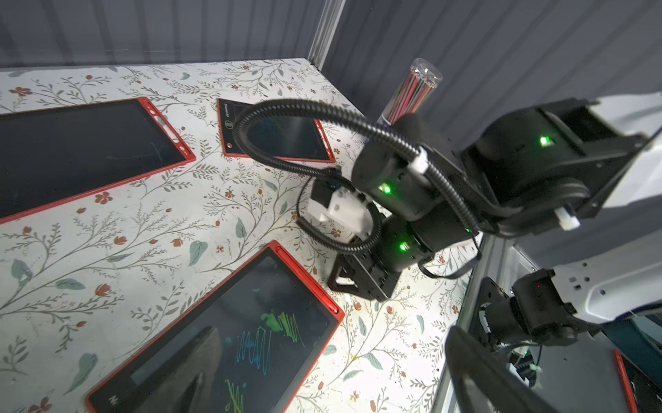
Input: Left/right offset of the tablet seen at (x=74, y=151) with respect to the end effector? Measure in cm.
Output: left by 32.5 cm
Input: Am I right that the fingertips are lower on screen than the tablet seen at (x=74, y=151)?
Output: yes
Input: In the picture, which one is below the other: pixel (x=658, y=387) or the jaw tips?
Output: pixel (x=658, y=387)
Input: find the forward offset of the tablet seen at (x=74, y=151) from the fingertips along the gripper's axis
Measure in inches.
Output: 9.0 in
